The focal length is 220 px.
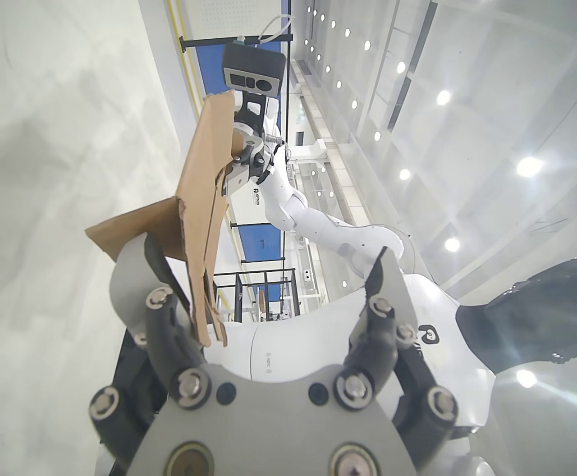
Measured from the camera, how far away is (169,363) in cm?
6.5

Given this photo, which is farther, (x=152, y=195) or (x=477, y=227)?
(x=477, y=227)

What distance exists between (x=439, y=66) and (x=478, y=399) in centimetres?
531.2

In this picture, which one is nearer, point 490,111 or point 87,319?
point 87,319

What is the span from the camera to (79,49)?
0.225m

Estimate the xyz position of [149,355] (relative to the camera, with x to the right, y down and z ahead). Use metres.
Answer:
(-0.040, 0.036, 0.067)

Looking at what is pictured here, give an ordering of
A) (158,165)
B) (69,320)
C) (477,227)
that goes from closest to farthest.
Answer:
(69,320) → (158,165) → (477,227)

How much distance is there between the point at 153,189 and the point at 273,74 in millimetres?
320

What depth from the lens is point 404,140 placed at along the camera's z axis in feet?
14.917

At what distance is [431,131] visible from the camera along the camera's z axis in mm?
3943

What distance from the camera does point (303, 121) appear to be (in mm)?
6538

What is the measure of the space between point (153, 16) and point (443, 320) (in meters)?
2.611

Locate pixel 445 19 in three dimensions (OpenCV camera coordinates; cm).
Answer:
(287.1, -375.9, 319.0)

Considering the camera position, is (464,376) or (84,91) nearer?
(84,91)

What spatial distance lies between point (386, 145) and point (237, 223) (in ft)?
12.859

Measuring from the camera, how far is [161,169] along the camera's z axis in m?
0.455

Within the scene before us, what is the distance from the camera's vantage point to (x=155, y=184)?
42.5cm

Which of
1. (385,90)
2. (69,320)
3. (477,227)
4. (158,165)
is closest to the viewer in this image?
(69,320)

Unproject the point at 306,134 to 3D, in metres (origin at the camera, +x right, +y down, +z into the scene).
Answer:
(0.951, -3.293, 6.554)

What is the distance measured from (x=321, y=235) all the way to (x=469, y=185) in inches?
173.38

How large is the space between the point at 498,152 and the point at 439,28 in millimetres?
2436

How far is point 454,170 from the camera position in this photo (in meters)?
3.697

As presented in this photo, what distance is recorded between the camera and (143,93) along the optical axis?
0.381 m
